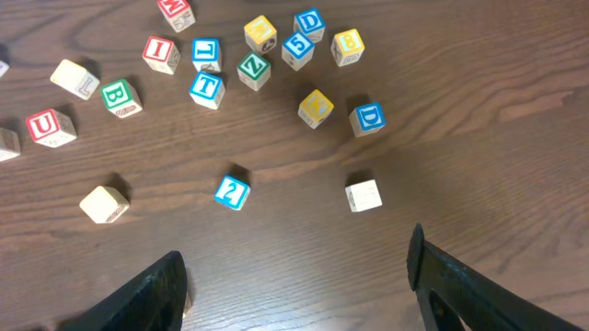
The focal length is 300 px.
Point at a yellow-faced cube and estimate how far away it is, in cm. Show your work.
Location: (316, 107)
Edges: (304, 120), (326, 98)
Span in pixels = sqrt((326 - 304)^2 + (120 - 98)^2) = 31 px
Real span: about 3.7 cm
Distance from the camera = focal length * real span / span in pixels = 300 * 3.7 / 31 = 35.8 cm
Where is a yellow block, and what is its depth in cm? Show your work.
Location: (260, 30)
Edges: (250, 36), (269, 23)
Span in pixels = sqrt((269 - 250)^2 + (36 - 23)^2) = 23 px
Real span: about 2.9 cm
Distance from the camera = focal length * real span / span in pixels = 300 * 2.9 / 23 = 37.8 cm
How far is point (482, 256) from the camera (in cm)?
36.2
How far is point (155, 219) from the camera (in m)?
0.348
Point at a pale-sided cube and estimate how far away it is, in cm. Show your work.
Location: (72, 77)
Edges: (68, 91), (82, 67)
Span in pixels = sqrt((82 - 68)^2 + (91 - 67)^2) = 28 px
Real span: about 3.2 cm
Distance from the camera = focal length * real span / span in pixels = 300 * 3.2 / 28 = 34.3 cm
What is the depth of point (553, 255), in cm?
36.7
